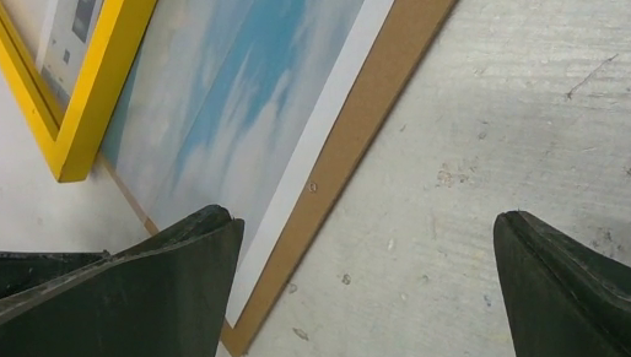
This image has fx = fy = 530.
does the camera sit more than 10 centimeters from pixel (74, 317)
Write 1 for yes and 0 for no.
0
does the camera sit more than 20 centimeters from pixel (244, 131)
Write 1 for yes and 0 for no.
1
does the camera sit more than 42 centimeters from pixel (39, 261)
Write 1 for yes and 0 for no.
0
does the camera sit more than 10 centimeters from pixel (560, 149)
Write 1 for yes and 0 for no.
1
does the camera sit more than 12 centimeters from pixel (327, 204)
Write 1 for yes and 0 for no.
1
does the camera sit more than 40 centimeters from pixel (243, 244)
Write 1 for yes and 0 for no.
0
